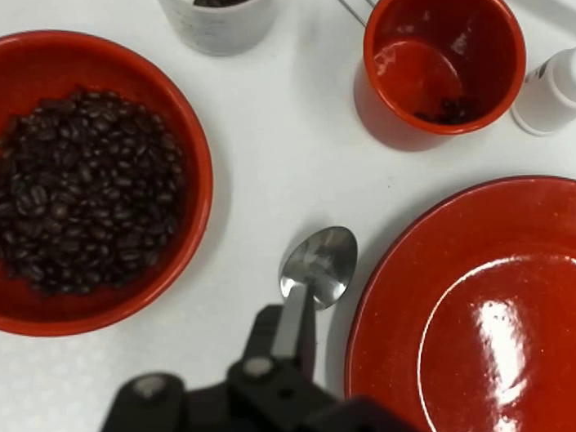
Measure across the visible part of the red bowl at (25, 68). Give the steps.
Actual size ≈ 16.1 cm
Edges: (49, 31), (49, 335)
Size in the image = 335 - 31 = 304 px
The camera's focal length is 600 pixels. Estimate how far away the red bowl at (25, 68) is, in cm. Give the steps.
Depth = focal length × actual size / size in the image = 600 × 16.1 / 304 = 31.8 cm
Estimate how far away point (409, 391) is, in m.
0.38
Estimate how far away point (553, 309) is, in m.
0.41
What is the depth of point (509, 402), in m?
0.40
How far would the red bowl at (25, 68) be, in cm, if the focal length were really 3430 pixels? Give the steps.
Depth = focal length × actual size / size in the image = 3430 × 16.1 / 304 = 181.7 cm
